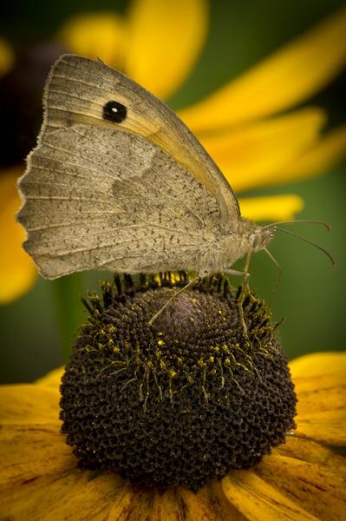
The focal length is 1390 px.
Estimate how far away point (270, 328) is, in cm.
11.7
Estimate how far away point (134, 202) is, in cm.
12.3
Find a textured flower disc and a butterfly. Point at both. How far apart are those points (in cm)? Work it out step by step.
Textured flower disc: pixel (175, 383), depth ~ 11.1 cm
Butterfly: pixel (125, 183), depth ~ 12.3 cm
Gap in the image plane ~ 1.7 cm
Depth gap = 12.3 - 11.1 = 1.2 cm
Total distance = sqrt(gap in the image plane**2 + depth gap**2) = sqrt(1.7**2 + 1.2**2) = 2.1 cm
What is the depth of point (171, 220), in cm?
12.2
